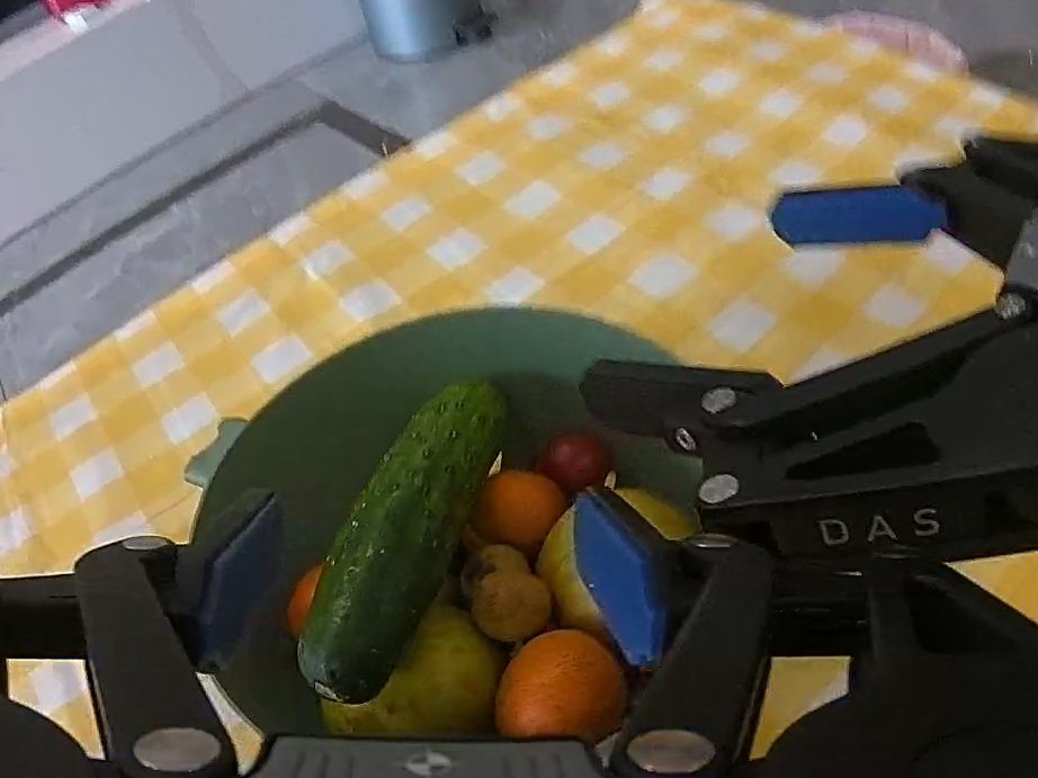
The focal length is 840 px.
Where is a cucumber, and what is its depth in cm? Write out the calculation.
Pixel: (401, 531)
Opposite edges: (349, 515), (451, 559)
Size in pixels = √((451 - 349)² + (559 - 515)²) = 111 px
True size ≈ 3.7 cm
Depth = focal length · true size / size in pixels = 840 · 3.7 / 111 = 28.0 cm
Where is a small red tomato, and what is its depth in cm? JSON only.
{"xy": [576, 461], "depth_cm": 32.3}
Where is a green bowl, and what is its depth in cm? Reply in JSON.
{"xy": [320, 440], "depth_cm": 34.0}
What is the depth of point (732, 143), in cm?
51.4
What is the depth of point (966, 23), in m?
1.358
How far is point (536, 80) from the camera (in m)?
0.637
